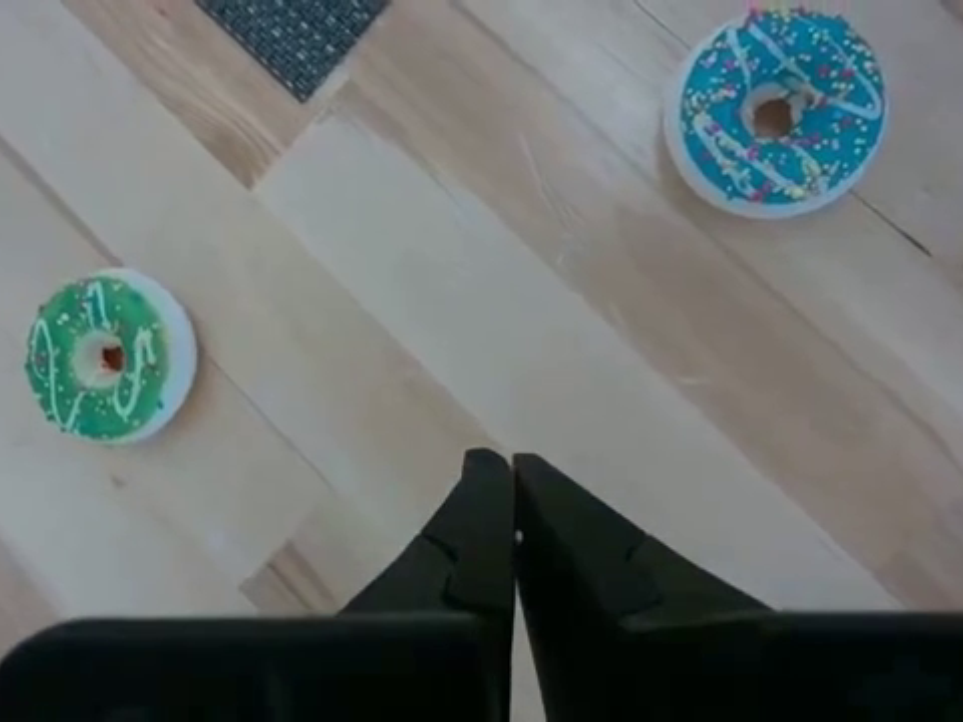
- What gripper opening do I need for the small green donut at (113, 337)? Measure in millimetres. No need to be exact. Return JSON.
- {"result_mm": 48}
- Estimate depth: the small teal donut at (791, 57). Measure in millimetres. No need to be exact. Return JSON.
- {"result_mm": 148}
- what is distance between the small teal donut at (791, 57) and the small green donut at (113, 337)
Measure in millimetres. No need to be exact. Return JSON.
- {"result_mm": 188}
